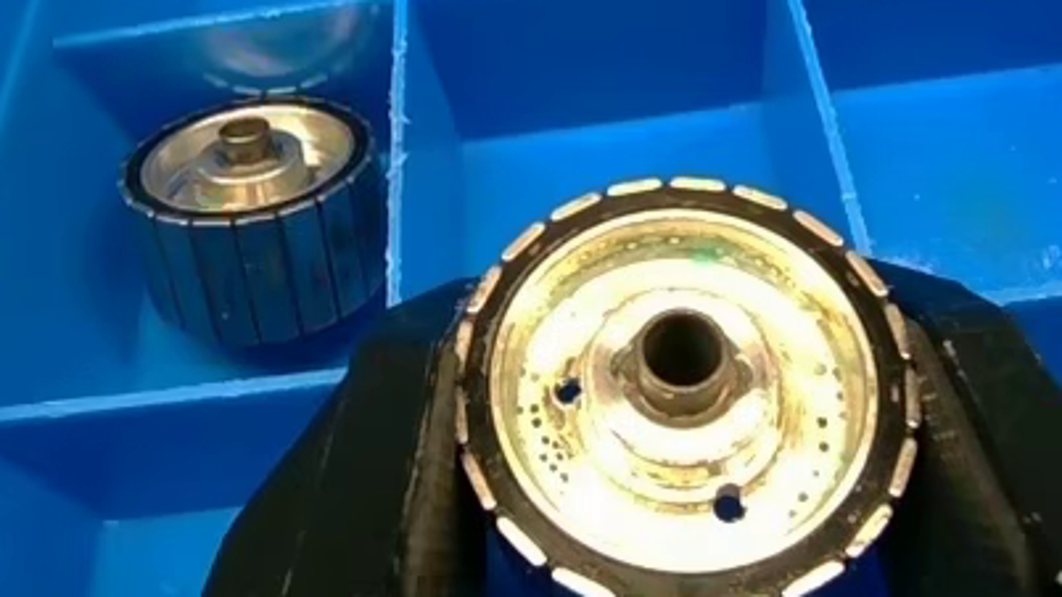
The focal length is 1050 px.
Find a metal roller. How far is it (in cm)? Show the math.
Pixel: (257, 199)
Opposite edges: (231, 107), (295, 336)
Span in pixels = sqrt((295 - 231)^2 + (336 - 107)^2) = 238 px
Physical span ≈ 3.1 cm
Distance from the camera = focal length * physical span / span in pixels = 1050 * 3.1 / 238 = 13.7 cm
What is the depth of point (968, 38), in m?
0.15
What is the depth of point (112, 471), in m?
0.11
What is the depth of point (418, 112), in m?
0.13
